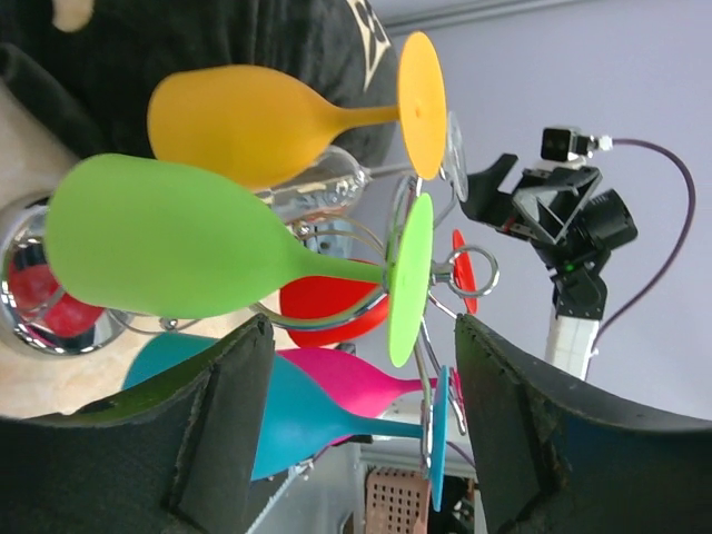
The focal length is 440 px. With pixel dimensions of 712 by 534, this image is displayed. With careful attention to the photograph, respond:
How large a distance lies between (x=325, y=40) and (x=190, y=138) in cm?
25.9

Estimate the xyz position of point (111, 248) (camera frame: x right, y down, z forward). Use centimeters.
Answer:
(-11.0, -0.8, 19.0)

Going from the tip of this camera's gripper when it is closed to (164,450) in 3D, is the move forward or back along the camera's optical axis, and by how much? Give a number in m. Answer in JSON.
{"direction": "back", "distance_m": 0.080}

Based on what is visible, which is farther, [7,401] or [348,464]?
[348,464]

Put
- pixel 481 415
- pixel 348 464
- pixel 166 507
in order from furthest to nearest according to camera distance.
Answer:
pixel 348 464, pixel 481 415, pixel 166 507

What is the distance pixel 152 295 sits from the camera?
0.648 feet

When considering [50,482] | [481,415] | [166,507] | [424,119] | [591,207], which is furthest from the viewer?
[591,207]

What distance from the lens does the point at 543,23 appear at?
86.0 centimetres

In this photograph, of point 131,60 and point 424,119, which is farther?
point 131,60

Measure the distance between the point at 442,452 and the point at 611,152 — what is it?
85.1 centimetres

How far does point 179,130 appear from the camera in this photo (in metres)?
0.265

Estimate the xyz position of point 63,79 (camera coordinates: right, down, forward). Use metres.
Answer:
(-0.239, -0.151, 0.345)

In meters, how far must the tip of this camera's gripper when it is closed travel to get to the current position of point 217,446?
0.067

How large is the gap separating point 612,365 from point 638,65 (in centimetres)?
60.2

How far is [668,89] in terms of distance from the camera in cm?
81.1

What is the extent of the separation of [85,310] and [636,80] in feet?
3.201

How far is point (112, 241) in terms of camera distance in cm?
18.9

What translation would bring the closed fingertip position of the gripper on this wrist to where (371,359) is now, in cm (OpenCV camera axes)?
(2.2, 21.3, 94.4)

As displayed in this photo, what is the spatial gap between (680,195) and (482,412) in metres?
0.940

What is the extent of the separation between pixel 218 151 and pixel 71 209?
0.095 m

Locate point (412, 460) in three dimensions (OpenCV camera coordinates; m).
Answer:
(0.127, 0.487, 1.096)

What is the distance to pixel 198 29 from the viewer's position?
13.54 inches

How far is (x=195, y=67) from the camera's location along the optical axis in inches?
13.76

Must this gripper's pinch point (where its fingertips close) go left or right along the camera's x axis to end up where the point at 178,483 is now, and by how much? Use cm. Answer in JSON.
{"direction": "left", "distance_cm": 3.3}

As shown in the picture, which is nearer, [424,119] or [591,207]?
[424,119]

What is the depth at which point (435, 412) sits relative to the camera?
0.219m

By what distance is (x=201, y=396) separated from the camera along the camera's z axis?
0.279ft
